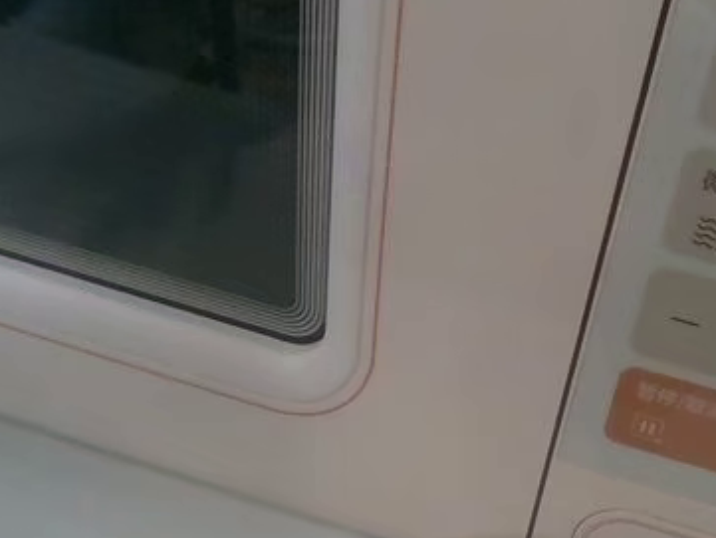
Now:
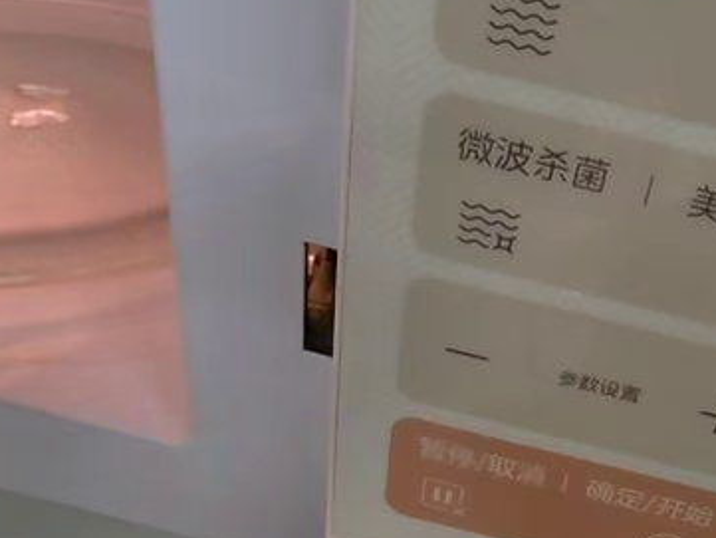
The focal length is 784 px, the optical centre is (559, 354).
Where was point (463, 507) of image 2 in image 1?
[661, 437]
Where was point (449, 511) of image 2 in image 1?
[651, 440]
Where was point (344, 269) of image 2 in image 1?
[608, 261]
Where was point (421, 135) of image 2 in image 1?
[679, 174]
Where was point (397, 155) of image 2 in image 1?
[660, 186]
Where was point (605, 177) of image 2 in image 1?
out of view
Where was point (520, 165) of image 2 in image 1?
out of view
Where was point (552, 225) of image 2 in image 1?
out of view
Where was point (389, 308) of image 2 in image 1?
[634, 288]
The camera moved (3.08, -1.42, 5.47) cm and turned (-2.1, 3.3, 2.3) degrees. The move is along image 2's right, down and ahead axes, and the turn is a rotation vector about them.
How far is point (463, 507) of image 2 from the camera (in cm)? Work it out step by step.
In image 1: (661, 437)
Lens distortion: small
Without the rotation = (661, 437) rotated by (2.1, -3.3, -2.3) degrees = (618, 404)
Parallax in x = 618 - 463 = 155 px
Pixels from centre = 618 - 559 = 59 px
Depth = (focal length × move right - pixels from centre × move ahead) / parallax = (784 × 3.08 - 59 × 5.47) / 155 = (2414.72 - 322.73) / 155 = 2091.99 / 155 = 13.5 cm
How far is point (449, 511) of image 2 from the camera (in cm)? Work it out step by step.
In image 1: (651, 440)
Lens distortion: small
Without the rotation = (651, 440) rotated by (2.1, -3.3, -2.3) degrees = (608, 408)
Parallax in x = 608 - 449 = 159 px
Pixels from centre = 608 - 559 = 49 px
Depth = (focal length × move right - pixels from centre × move ahead) / parallax = (784 × 3.08 - 49 × 5.47) / 159 = (2414.72 - 268.03) / 159 = 2146.69 / 159 = 13.5 cm
